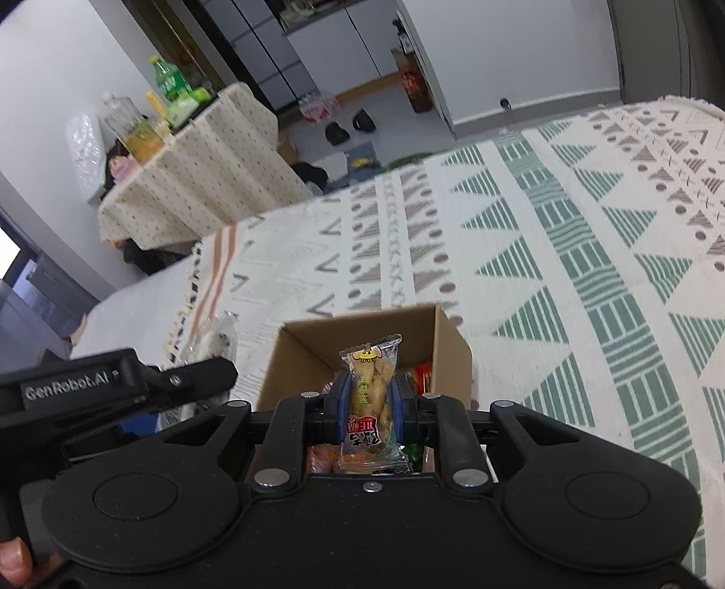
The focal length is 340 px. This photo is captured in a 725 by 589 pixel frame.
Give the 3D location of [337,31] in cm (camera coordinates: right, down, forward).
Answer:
(-25.0, -192.3, 187.2)

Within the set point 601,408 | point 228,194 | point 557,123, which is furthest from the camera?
point 228,194

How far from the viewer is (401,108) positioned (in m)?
1.840

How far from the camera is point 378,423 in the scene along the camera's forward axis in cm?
12.1

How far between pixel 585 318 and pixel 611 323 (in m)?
0.028

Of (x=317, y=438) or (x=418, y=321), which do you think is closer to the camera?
(x=317, y=438)

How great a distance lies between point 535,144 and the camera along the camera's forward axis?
1.501 ft

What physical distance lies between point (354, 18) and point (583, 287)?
8.217ft

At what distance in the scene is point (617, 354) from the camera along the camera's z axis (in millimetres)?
244

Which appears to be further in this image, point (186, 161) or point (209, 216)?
point (209, 216)

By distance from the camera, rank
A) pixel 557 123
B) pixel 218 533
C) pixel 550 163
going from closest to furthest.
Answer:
pixel 218 533 < pixel 550 163 < pixel 557 123

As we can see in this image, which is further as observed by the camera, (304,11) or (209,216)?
(304,11)

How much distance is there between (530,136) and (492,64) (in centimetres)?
99.6

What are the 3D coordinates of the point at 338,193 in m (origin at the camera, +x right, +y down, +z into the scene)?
(-0.063, -0.194, 0.603)

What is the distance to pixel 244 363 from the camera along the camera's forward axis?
452 mm

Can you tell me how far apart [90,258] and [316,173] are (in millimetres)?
1190

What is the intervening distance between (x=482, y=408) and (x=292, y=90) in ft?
10.775

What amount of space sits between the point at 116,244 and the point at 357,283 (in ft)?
4.897

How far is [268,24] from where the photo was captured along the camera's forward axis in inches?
83.42

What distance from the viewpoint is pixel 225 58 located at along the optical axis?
2.318 metres

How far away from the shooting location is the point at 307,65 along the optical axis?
82.06 inches

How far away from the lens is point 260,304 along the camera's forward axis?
20.44 inches

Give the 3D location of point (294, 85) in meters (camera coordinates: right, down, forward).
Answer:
(-0.728, -1.986, 2.644)
